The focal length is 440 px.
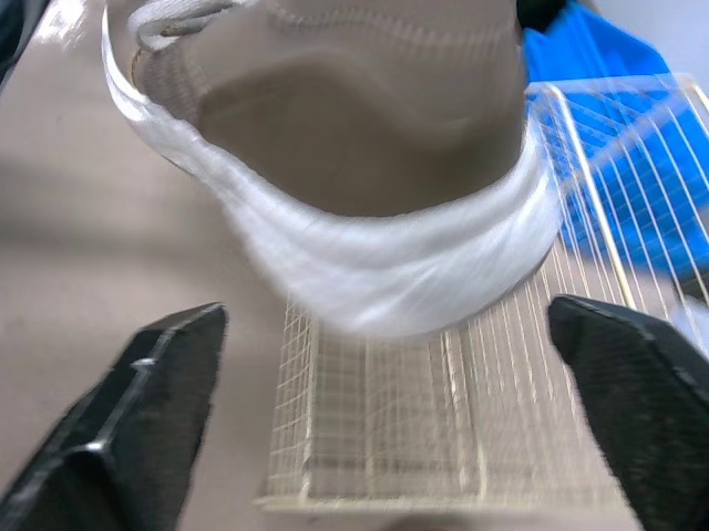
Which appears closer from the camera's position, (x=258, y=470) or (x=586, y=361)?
(x=586, y=361)

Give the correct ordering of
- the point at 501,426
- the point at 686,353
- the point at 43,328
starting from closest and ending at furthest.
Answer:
the point at 686,353 → the point at 43,328 → the point at 501,426

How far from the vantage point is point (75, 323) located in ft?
0.862

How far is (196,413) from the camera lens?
0.269 feet

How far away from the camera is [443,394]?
0.346m

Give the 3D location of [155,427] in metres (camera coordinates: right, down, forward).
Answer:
(-0.030, 0.024, 0.066)

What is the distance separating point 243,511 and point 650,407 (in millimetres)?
253

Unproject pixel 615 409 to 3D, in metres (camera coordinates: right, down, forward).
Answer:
(0.046, 0.025, 0.076)

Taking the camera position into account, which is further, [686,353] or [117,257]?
[117,257]

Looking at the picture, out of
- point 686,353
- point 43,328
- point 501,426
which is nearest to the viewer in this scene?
point 686,353

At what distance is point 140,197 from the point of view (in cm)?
31.4

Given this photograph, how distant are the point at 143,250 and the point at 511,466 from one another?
1.056ft

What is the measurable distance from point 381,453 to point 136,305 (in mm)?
195

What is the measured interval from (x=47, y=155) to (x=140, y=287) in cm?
11.7

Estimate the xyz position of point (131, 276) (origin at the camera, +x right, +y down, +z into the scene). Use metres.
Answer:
(-0.149, 0.004, 0.289)

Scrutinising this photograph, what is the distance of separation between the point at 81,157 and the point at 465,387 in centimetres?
34.2

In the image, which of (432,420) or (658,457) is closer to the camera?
(658,457)

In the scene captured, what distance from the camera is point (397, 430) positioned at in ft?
1.047

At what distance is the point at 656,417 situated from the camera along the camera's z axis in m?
0.067

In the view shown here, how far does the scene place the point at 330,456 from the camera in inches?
11.58

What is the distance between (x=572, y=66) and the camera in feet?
1.958

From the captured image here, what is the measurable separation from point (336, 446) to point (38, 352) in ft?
0.630

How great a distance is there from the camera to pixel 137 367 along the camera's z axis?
6.6 cm
